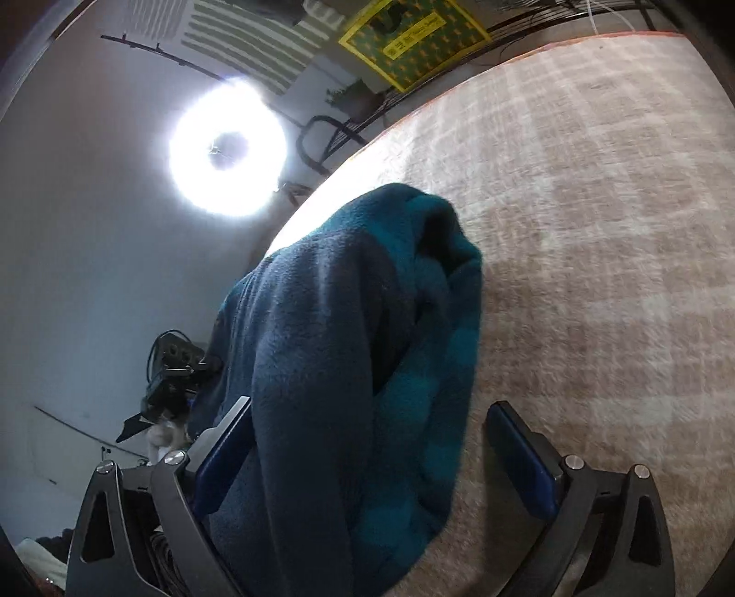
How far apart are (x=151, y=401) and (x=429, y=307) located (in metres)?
0.318

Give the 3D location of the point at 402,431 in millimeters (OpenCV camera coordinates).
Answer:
(15, 49, 113)

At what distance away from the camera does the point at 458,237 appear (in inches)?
6.12

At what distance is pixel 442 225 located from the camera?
5.89 inches

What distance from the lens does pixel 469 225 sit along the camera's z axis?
0.186 m

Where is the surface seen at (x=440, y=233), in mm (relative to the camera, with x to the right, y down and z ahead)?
(41, -46, 151)

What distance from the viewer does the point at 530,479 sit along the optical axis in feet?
0.234

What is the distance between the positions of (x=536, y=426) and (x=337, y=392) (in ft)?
0.298

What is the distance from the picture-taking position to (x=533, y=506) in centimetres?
6.4

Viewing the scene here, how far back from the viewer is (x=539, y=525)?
3.18 inches

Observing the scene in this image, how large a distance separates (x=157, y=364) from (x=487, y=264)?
1.098ft

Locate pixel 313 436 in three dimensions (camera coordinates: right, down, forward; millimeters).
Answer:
(-18, 40, 87)

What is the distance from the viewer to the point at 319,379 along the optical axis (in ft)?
0.304

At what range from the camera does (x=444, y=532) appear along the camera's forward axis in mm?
110

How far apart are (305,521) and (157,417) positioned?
0.919 feet

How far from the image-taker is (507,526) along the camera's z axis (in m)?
0.091
